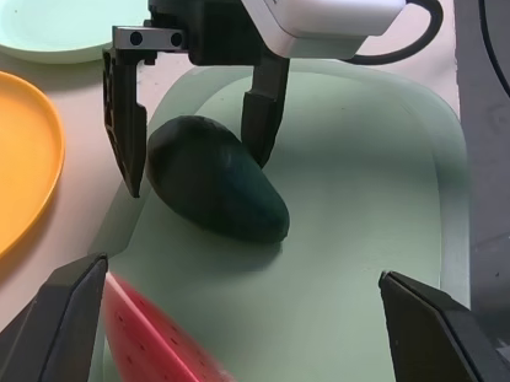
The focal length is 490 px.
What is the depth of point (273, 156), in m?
0.333
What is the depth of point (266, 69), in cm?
28.7
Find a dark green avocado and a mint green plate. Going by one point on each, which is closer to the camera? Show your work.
Dark green avocado: at (202, 172), depth ≈ 27.2 cm
Mint green plate: at (44, 9), depth ≈ 43.7 cm
Comparison: 27.2 < 43.7
Answer: dark green avocado
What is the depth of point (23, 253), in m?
0.309
